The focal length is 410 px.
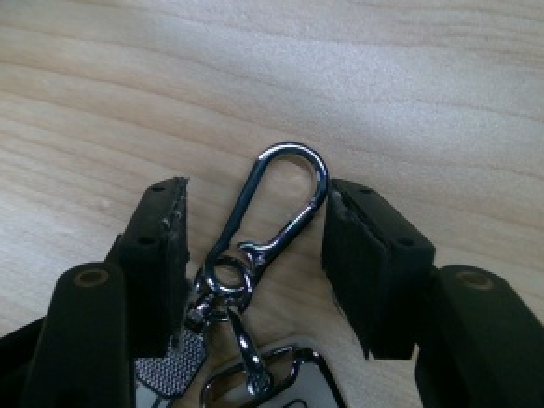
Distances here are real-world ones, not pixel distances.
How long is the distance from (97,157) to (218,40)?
4.7cm

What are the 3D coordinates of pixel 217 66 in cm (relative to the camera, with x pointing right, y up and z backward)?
(-1.5, 3.8, -11.0)

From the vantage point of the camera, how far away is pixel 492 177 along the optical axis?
0.121 metres

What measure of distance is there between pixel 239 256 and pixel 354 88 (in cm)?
5.6

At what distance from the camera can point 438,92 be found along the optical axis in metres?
0.118

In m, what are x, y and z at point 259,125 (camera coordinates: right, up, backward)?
(-0.004, 0.022, -0.113)

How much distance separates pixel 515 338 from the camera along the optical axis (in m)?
0.060

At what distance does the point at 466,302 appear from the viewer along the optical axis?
0.067 m

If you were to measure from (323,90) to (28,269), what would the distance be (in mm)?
97

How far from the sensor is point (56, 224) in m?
0.107

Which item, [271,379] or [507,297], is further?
[271,379]

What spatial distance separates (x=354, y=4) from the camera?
0.375ft

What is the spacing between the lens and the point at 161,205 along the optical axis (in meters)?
0.080

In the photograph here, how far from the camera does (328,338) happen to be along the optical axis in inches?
4.63

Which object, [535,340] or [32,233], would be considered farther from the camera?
[32,233]

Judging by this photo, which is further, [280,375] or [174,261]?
[280,375]

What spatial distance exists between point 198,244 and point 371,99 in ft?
0.206

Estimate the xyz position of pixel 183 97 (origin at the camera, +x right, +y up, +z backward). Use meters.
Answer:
(-0.025, 0.029, -0.110)

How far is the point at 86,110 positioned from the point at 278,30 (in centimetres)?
5.8

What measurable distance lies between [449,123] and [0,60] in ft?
0.415

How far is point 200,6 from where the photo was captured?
4.30 inches
